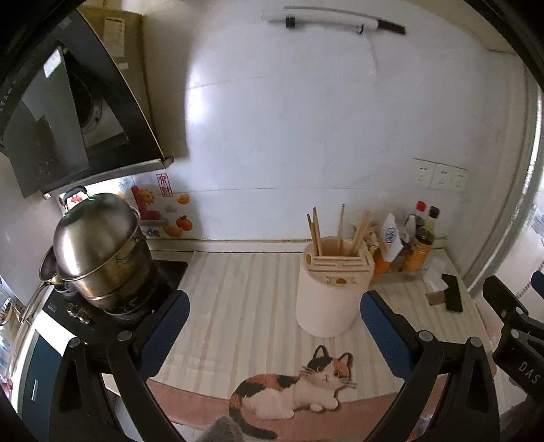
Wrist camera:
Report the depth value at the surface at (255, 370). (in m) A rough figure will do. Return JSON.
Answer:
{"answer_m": 0.39}
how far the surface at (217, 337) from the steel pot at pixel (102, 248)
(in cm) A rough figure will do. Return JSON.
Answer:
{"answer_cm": 35}
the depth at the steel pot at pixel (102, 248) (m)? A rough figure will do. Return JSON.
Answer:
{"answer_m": 0.35}
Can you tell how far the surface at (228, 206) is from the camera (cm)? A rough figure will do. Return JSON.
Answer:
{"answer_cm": 61}
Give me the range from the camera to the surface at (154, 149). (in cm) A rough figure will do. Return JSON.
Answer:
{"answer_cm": 41}
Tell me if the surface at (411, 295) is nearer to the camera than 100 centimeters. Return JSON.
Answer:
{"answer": true}
